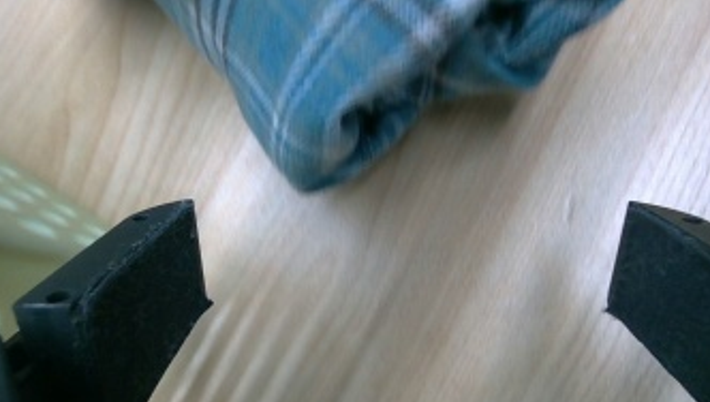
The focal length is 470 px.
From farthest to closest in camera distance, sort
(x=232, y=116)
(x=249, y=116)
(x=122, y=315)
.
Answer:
(x=232, y=116), (x=249, y=116), (x=122, y=315)

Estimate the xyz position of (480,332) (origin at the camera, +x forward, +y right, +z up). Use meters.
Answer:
(0.130, 0.036, -0.037)

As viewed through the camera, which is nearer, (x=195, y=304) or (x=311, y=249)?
(x=195, y=304)

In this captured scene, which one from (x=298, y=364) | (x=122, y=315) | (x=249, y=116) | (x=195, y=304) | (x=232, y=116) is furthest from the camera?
(x=232, y=116)

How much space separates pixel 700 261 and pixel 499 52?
61 millimetres

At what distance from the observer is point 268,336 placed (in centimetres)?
14.5

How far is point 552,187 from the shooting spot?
0.134 metres

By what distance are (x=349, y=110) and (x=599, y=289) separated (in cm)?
8.6

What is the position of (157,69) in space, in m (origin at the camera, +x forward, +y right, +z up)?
(0.183, -0.076, 0.051)

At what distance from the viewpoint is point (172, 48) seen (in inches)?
7.25

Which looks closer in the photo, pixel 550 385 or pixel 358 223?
pixel 550 385

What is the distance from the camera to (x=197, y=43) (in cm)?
13.0

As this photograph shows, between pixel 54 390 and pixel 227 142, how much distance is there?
0.113 m

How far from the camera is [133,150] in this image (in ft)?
0.579

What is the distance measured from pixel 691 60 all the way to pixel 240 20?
126 millimetres

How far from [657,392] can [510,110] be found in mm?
88

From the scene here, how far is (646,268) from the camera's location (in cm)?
8.1

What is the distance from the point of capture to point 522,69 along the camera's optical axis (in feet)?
0.369

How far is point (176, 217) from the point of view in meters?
0.088

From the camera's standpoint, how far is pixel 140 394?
0.074 meters

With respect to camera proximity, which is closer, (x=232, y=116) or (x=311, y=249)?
(x=311, y=249)

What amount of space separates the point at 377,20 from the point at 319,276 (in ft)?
0.276

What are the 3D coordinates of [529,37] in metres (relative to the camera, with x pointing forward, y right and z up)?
(0.105, 0.039, 0.037)
